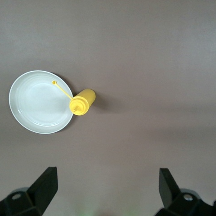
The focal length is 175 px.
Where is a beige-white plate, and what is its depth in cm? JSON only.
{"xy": [39, 101], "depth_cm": 54.8}
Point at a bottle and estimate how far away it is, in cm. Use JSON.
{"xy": [82, 102], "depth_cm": 40.8}
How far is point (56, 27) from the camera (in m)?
0.501
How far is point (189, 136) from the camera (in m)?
0.588
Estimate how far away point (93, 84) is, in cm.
54.3
